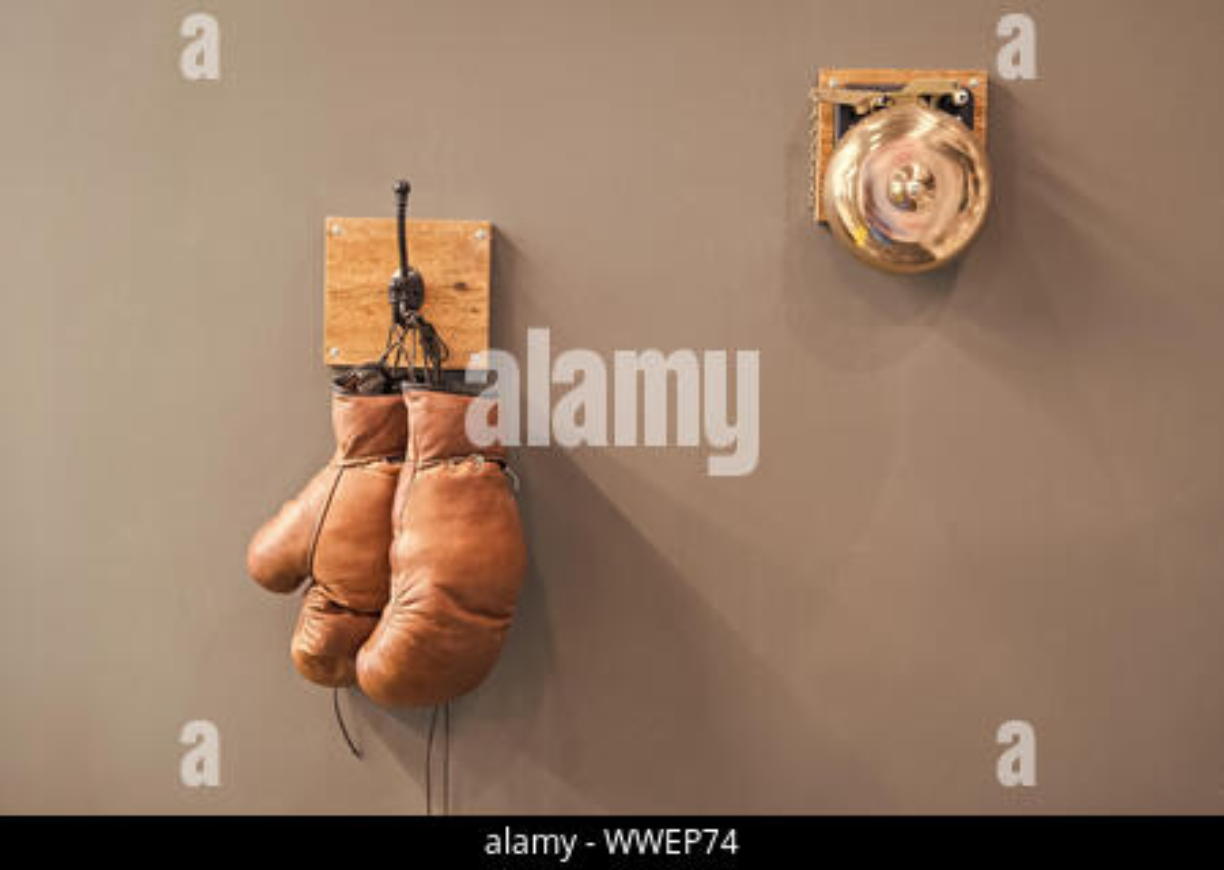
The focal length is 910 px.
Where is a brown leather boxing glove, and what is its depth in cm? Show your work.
Position in the image: (444, 561)
Endpoints: (425, 705), (466, 395)
Apparent size = sqrt((466 - 425)^2 + (705 - 395)^2) = 313 px
Physical size ≈ 25.4 cm
Depth = focal length * physical size / apparent size = 910 * 25.4 / 313 = 73.8 cm
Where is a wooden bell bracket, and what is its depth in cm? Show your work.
Position in the image: (882, 93)
Endpoints: (811, 129), (986, 77)
Apparent size = sqrt((986 - 811)^2 + (129 - 77)^2) = 183 px
Physical size ≈ 16.2 cm
Depth = focal length * physical size / apparent size = 910 * 16.2 / 183 = 80.6 cm
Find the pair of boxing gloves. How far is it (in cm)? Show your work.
Position in the image: (401, 550)
Endpoints: (387, 705), (412, 387)
Apparent size = sqrt((412 - 387)^2 + (705 - 387)^2) = 319 px
Physical size ≈ 26.3 cm
Depth = focal length * physical size / apparent size = 910 * 26.3 / 319 = 75.0 cm
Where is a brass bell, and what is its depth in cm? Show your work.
Position in the image: (907, 188)
Endpoints: (852, 251), (961, 123)
Apparent size = sqrt((961 - 852)^2 + (251 - 123)^2) = 168 px
Physical size ≈ 14.4 cm
Depth = focal length * physical size / apparent size = 910 * 14.4 / 168 = 78.0 cm
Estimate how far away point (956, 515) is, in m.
0.84
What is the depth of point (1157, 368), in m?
0.84
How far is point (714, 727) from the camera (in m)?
0.85
